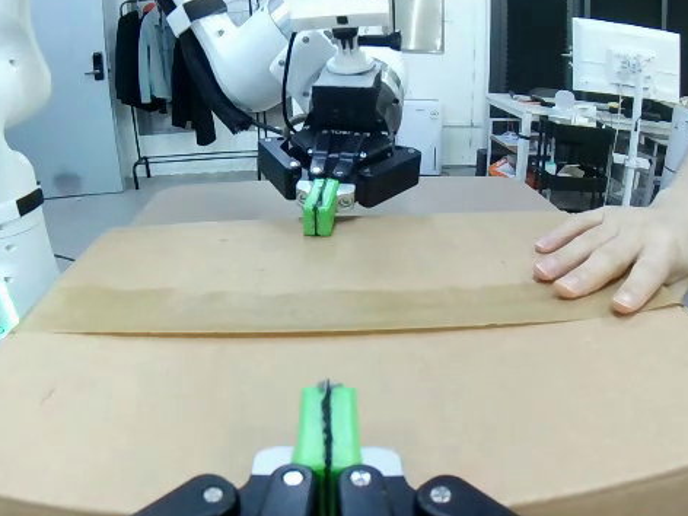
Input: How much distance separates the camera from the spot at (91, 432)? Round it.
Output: 0.16 m
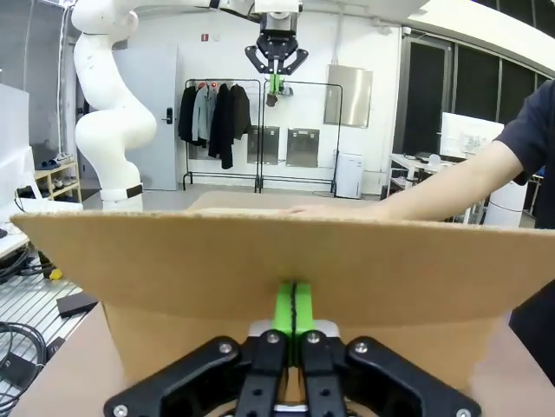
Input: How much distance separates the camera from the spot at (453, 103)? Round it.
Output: 3.91 m
